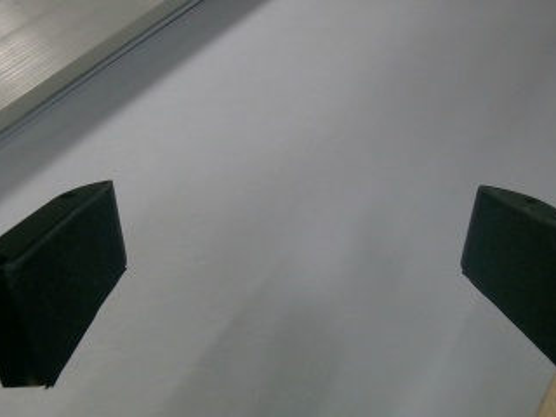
depth check: point (x=414, y=65) beyond point (x=327, y=362)?
yes
Which one is farther, camera-wise: point (x=191, y=376) or point (x=136, y=122)?
point (x=136, y=122)
If you measured from the camera, would point (x=489, y=395) or point (x=282, y=207) be closer?
point (x=489, y=395)
From this vantage point, how far off is point (x=143, y=190), in cm?
18
Please estimate how far point (x=136, y=122) lies from point (x=282, y=207). Give it in cm.
10
How far is point (x=191, y=376) located from point (x=489, y=395), in cm?
10
